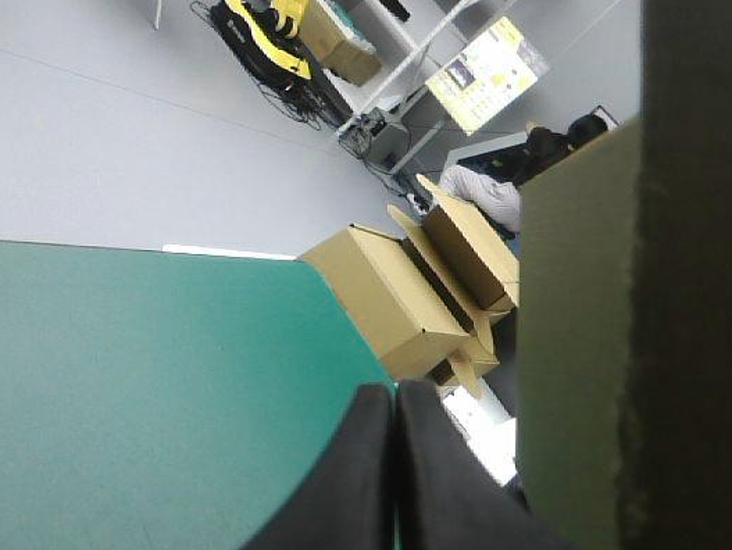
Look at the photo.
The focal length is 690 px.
The range from the camera to the surface at (143, 304) is 70.8 cm.
The range from the camera to the surface at (218, 443) is 65.6 cm.
The range from the camera to the surface at (610, 20) is 434.8 cm.
The range from the camera to the surface at (511, 28) is 459.3 cm.
The range from the camera to the surface at (57, 536) is 48.7 cm.
The range from the camera to the surface at (513, 75) is 463.5 cm.
Seen from the camera, the surface at (161, 414) lies at a depth of 62.8 cm.
